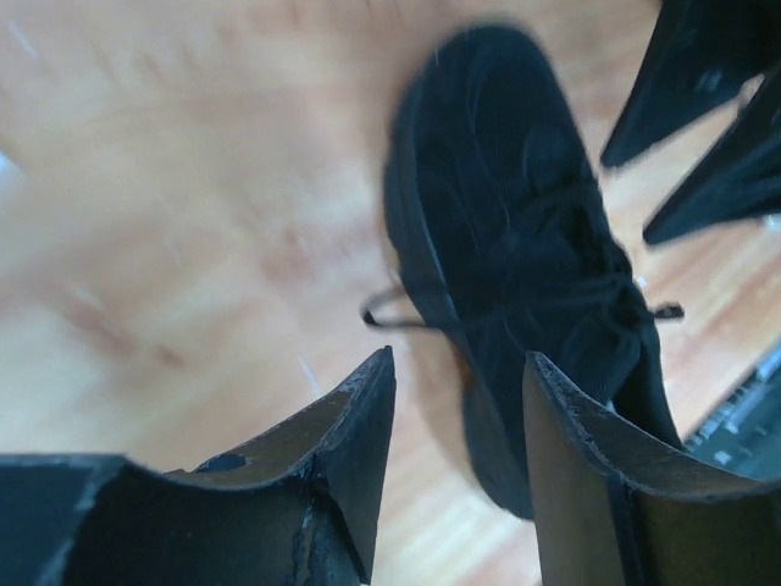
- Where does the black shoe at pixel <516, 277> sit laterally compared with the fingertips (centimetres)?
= 2.7 right
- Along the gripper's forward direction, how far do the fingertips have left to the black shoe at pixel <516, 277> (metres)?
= 0.091
